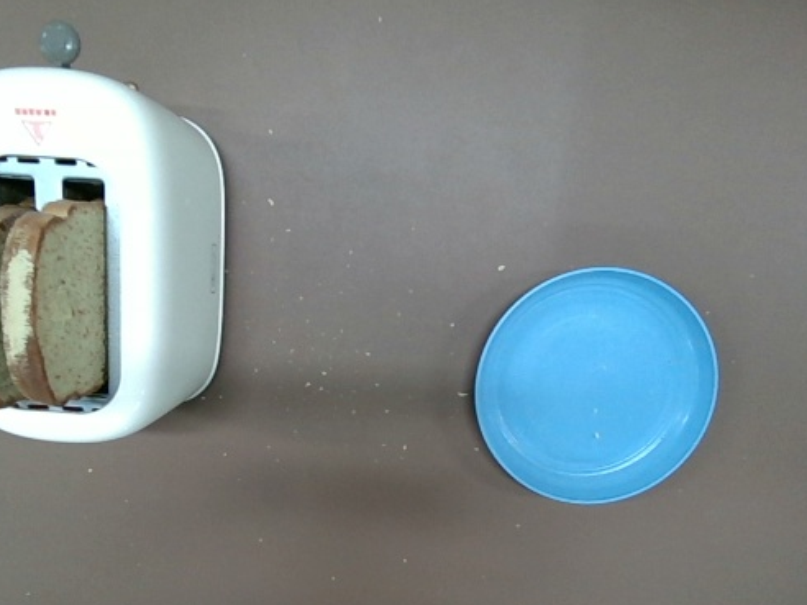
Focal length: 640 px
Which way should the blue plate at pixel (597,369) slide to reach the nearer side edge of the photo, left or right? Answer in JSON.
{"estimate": "right"}
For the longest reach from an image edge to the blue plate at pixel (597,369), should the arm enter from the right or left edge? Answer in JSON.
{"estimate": "left"}
